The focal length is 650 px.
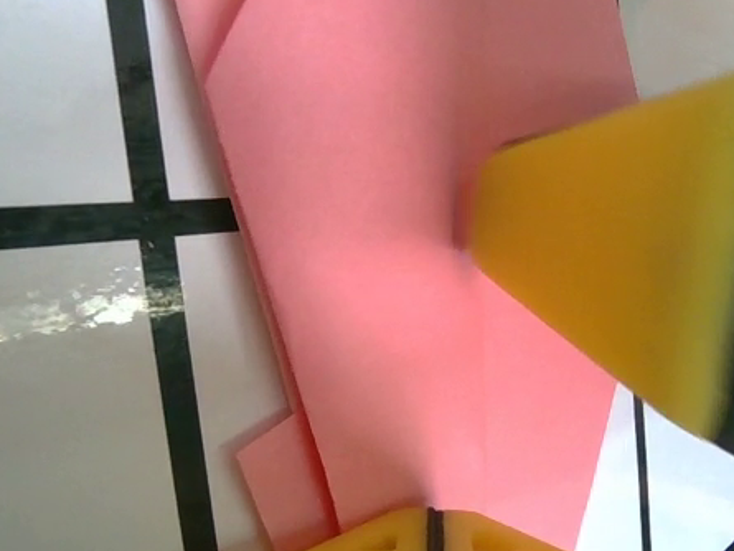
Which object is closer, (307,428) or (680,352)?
(680,352)

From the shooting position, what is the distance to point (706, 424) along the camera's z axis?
0.197 ft

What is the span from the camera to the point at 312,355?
8.4cm

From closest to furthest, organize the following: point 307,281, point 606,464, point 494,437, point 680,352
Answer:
point 680,352 < point 307,281 < point 494,437 < point 606,464

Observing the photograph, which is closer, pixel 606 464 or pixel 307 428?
pixel 307 428

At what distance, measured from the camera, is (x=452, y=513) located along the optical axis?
0.09m

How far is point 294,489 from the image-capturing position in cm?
8.4

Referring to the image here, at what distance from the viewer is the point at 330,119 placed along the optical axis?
0.279 ft

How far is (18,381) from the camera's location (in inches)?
2.58

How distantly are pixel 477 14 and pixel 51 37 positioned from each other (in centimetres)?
6.3

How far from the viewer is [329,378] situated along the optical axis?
3.38 inches

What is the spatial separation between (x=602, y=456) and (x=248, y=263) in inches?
3.45

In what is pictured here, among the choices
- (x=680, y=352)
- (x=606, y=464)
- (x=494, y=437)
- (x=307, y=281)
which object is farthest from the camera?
(x=606, y=464)

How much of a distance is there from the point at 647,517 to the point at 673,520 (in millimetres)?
14

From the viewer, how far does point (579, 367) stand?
0.393 feet

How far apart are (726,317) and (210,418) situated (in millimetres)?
57

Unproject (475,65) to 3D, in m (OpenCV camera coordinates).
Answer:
(0.017, -0.033, 0.103)

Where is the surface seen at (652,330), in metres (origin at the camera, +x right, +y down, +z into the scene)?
(0.029, 0.006, 0.063)

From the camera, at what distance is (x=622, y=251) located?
0.07 m

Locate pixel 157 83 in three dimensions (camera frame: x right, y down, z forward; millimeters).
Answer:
(-23, -21, 75)

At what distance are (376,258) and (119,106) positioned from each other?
36mm

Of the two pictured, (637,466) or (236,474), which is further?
(637,466)
